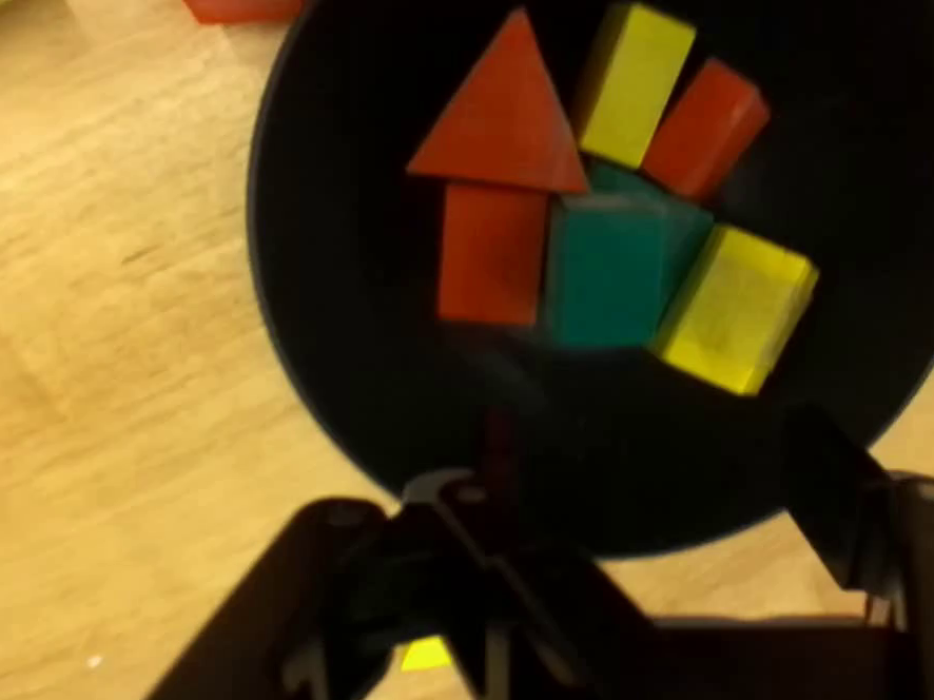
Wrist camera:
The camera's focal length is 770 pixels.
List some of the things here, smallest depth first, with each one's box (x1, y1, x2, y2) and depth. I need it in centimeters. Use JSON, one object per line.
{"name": "green block", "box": [544, 194, 677, 349], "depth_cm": 18.2}
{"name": "red block", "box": [407, 8, 588, 194], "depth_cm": 18.5}
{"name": "yellow block", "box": [573, 3, 696, 169], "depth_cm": 19.0}
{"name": "red block", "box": [437, 182, 549, 326], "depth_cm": 19.8}
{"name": "red block", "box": [642, 58, 771, 202], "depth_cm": 20.3}
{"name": "green block", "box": [587, 160, 715, 307], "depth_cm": 20.8}
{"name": "yellow block", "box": [654, 225, 818, 394], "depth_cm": 21.0}

